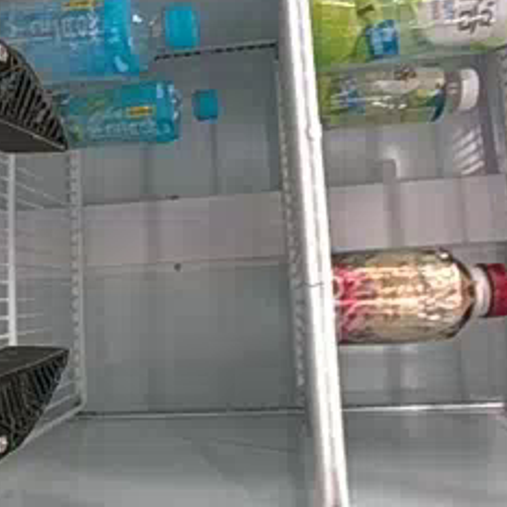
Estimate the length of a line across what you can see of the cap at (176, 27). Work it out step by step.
Real span: about 2.6 cm
Endpoints: (164, 27), (199, 27)
Span in pixels = 199 - 164 = 35 px
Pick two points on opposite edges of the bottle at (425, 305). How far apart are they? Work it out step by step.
Real span: about 6.0 cm
Endpoints: (425, 251), (425, 340)
Span in pixels = 340 - 251 = 89 px
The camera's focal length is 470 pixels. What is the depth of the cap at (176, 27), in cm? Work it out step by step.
Depth = focal length * real span / span in pixels = 470 * 2.6 / 35 = 34.9 cm
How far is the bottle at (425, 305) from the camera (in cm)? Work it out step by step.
Depth = focal length * real span / span in pixels = 470 * 6.0 / 89 = 31.7 cm
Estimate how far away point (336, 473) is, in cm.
25.6
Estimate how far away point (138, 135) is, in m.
0.491
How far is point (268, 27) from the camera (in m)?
0.575
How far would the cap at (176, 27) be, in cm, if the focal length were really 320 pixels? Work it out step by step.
Depth = focal length * real span / span in pixels = 320 * 2.6 / 35 = 23.8 cm
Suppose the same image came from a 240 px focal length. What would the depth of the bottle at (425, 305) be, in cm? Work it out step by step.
Depth = focal length * real span / span in pixels = 240 * 6.0 / 89 = 16.2 cm
